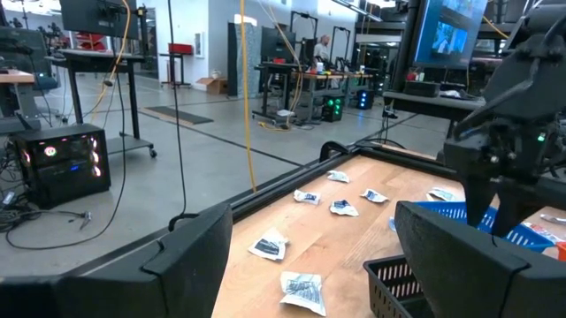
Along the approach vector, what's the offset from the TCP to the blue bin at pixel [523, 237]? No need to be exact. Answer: 22 centimetres.
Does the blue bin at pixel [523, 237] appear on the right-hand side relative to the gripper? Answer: Yes.
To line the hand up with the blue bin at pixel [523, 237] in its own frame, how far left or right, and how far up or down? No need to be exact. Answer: Right: 30 centimetres; down: 16 centimetres.
